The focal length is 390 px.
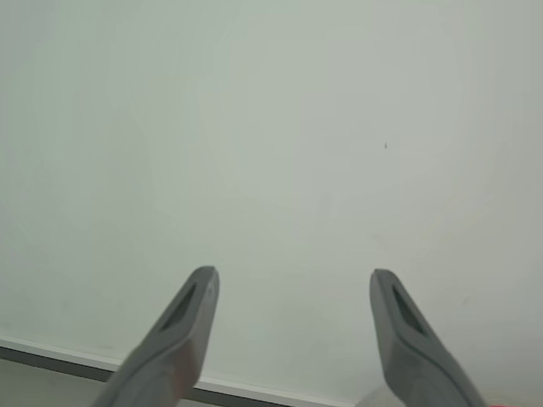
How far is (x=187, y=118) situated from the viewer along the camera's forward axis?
2.170 feet

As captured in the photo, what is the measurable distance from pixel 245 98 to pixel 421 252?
1.232 feet

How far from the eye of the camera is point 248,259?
70.4 cm

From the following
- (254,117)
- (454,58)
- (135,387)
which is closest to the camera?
(135,387)

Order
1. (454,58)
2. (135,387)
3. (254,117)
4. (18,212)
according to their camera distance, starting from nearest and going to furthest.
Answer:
(135,387) < (454,58) < (254,117) < (18,212)

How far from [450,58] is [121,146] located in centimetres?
53.8

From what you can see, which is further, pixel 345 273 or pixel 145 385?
pixel 345 273

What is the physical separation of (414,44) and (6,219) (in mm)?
812

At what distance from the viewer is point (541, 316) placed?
60.1 cm

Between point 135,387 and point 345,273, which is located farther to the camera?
point 345,273

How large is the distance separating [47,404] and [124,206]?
1.556 ft

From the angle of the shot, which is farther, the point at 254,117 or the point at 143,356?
the point at 254,117

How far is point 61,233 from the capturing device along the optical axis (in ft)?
2.579

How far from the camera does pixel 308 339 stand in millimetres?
721

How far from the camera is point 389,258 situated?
64.0 centimetres

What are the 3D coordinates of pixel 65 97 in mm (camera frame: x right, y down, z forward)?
(-348, -177, 703)

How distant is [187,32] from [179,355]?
0.620 m

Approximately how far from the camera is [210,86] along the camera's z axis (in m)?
0.638

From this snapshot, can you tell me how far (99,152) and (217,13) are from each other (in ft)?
1.020

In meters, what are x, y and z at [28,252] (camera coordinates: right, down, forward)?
(-0.500, 0.102, 0.818)

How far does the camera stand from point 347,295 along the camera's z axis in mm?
677

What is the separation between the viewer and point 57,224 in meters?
0.782

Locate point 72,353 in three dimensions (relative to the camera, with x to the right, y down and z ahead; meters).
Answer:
(-0.451, 0.338, 0.865)
